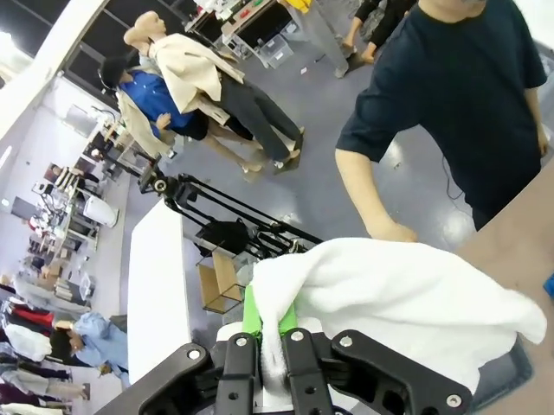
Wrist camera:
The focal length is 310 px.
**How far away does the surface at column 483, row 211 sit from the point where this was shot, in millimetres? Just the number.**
1014

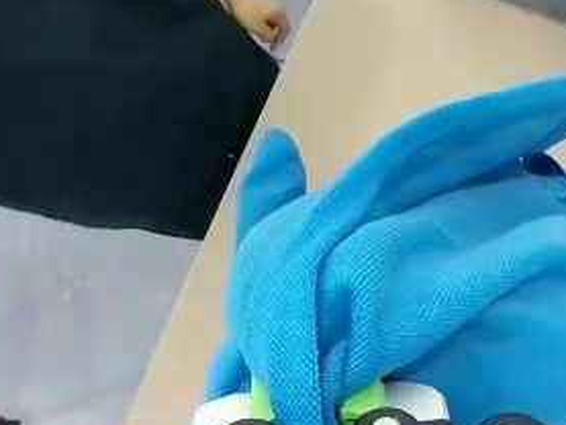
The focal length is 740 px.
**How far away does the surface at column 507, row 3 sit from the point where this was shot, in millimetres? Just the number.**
761

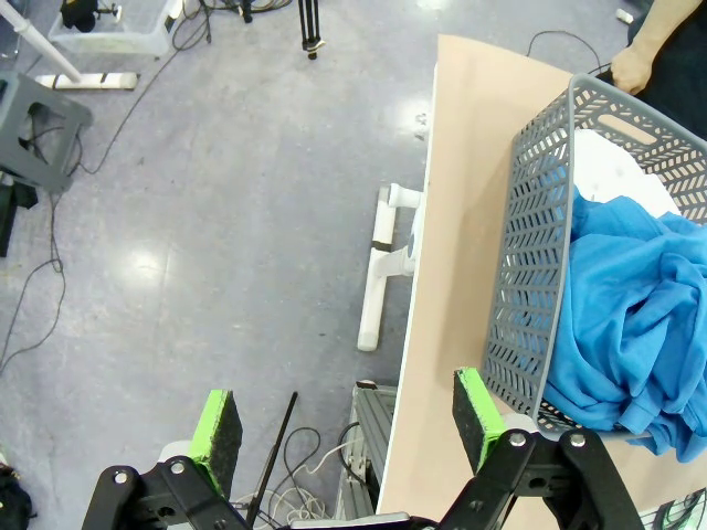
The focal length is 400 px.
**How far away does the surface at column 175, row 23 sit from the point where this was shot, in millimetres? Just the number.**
1177

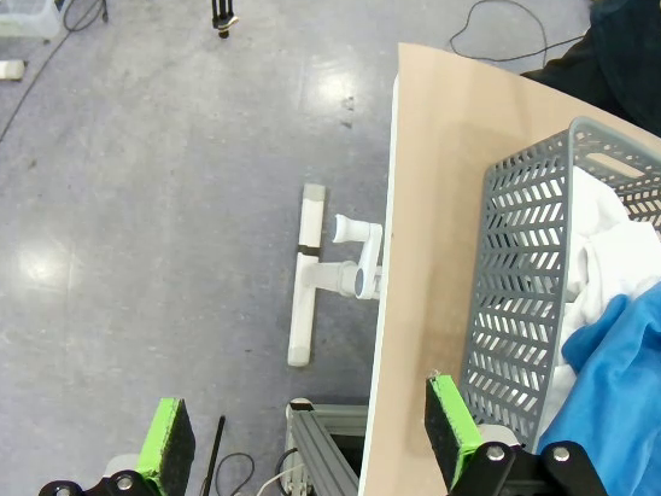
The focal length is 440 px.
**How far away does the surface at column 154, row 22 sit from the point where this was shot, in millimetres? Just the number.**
1153

